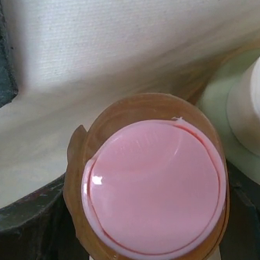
Operator: depth from camera for the orange bottle seen at <152, 200>
A: 2 centimetres
B: 1 centimetre
C: 4 centimetres
D: 8 centimetres
Robot: D
